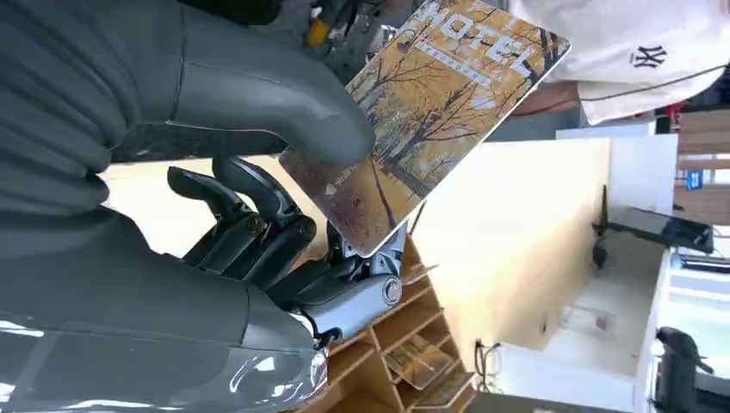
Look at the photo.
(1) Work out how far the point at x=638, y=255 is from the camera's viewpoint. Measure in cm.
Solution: About 152cm.
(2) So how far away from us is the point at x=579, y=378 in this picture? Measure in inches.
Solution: About 25in.
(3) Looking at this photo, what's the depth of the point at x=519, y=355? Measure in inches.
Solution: About 28in.
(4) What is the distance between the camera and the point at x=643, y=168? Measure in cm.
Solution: About 166cm.
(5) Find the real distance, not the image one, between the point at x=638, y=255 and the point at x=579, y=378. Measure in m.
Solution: About 1.16m.
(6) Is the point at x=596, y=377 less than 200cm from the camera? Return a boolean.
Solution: True
